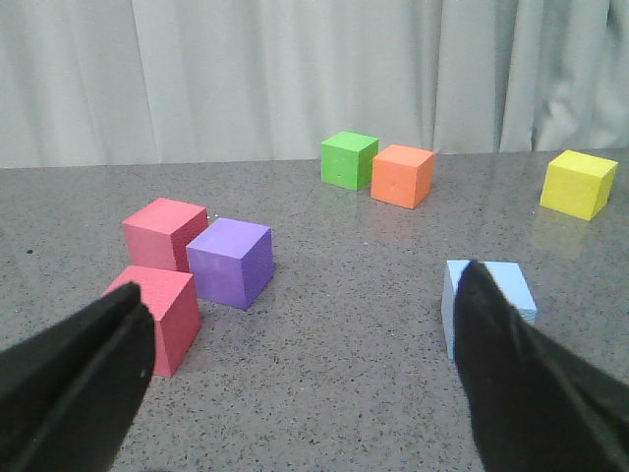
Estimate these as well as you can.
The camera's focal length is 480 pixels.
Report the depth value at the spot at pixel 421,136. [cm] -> 77.9
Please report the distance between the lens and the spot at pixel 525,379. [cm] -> 8.0
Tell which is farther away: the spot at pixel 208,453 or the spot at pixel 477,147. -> spot at pixel 477,147
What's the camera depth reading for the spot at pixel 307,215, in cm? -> 62.2
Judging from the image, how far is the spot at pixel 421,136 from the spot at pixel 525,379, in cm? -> 72.8
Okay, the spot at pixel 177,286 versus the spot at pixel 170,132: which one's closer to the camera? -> spot at pixel 177,286
